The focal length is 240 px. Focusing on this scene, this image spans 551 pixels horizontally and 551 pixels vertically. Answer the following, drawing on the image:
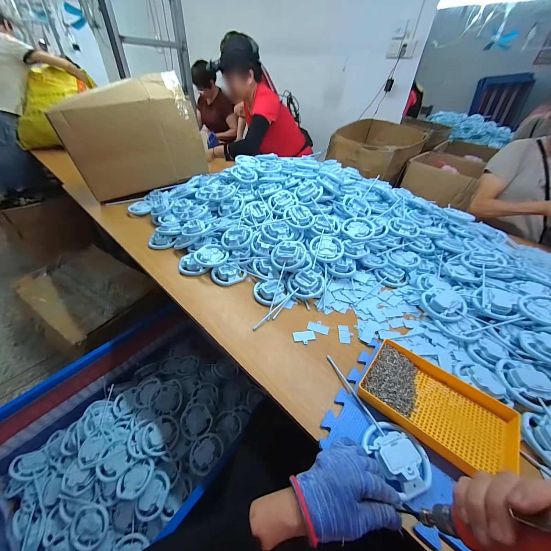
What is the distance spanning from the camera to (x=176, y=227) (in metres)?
0.861

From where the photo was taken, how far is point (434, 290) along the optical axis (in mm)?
671

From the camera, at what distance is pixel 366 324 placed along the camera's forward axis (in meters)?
0.633

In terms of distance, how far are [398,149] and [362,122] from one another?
0.467 metres

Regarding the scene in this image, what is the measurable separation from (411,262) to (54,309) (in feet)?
5.670

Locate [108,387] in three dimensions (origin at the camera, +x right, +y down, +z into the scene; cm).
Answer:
(-69.6, 46.5, 100.2)

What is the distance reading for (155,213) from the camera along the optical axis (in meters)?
0.958

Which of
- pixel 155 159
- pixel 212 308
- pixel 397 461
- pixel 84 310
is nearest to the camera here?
pixel 397 461

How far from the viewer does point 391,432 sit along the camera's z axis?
16.83 inches

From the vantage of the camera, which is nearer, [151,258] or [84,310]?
[151,258]

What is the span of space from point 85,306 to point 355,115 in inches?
103.60

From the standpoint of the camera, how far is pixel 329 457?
12.73 inches

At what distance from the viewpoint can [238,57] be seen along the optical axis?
1.314 meters

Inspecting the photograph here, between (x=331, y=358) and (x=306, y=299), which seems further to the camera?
(x=306, y=299)

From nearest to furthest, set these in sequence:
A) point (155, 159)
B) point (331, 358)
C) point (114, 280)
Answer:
point (331, 358) < point (155, 159) < point (114, 280)

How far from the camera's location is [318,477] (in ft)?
0.986

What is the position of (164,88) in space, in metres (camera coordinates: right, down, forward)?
(-0.503, -0.845, 1.087)

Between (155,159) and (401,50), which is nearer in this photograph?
(155,159)

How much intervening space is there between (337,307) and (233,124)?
2.371m

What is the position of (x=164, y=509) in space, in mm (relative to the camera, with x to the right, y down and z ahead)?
(-328, 690, 710)

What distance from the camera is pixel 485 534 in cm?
19.6

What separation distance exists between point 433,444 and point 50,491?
1174 millimetres

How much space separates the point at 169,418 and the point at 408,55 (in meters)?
2.880
